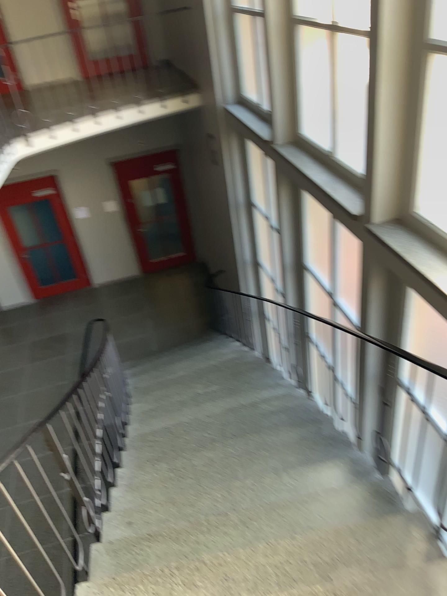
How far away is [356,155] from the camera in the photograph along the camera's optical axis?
362cm

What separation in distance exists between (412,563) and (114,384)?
2629 millimetres

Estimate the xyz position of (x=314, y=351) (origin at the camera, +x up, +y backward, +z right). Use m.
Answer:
(-0.46, -4.17, 0.76)

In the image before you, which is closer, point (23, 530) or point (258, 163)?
point (23, 530)

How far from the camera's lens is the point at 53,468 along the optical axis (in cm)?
227

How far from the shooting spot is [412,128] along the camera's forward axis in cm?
246

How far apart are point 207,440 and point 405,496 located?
171 cm

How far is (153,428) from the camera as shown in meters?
4.32

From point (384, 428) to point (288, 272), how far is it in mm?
2394

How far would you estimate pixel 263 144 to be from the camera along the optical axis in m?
4.46

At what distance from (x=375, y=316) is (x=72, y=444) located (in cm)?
193

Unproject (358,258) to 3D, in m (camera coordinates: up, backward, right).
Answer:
(0.28, -3.65, 0.99)

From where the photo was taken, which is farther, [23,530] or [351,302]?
[351,302]

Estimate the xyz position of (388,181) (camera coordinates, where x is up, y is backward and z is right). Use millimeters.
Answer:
(612, -2645, 877)

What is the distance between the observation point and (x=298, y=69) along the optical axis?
12.5 ft

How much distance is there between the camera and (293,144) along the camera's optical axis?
158 inches

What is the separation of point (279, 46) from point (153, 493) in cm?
329

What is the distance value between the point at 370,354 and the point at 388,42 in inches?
73.9

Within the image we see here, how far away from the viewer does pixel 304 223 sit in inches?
177

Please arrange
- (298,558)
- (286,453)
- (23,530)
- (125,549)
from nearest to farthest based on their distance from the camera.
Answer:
(23,530) < (298,558) < (125,549) < (286,453)

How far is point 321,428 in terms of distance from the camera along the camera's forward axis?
12.0 ft

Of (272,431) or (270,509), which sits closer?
(270,509)

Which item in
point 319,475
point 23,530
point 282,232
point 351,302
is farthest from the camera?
point 282,232
